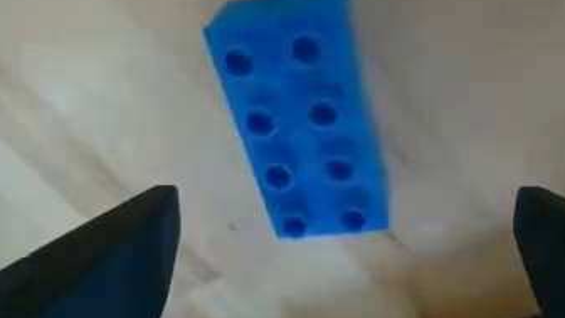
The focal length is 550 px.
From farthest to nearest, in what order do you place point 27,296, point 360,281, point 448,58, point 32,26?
point 360,281 > point 32,26 > point 448,58 > point 27,296

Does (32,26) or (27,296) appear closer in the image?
(27,296)

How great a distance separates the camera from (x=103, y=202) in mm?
189

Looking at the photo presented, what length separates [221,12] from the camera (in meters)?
0.133

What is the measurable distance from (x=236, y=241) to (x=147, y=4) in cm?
8.3

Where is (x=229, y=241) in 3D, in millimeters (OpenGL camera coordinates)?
(-18, -27, -186)

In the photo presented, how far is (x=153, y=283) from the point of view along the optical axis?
93mm

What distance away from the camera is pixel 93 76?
0.528 ft

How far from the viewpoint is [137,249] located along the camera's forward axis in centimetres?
8.4

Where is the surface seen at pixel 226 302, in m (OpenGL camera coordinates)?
(-0.020, -0.052, -0.203)

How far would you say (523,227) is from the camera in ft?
0.338

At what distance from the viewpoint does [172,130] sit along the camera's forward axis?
0.543ft

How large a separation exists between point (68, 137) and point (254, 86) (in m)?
0.082

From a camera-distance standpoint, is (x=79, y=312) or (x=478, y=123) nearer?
(x=79, y=312)

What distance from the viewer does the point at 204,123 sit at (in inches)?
6.35

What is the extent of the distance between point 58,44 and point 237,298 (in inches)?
4.18

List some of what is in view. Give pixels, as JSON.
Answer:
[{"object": "blue block", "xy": [300, 108]}]

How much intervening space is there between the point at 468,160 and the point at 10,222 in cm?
16.5
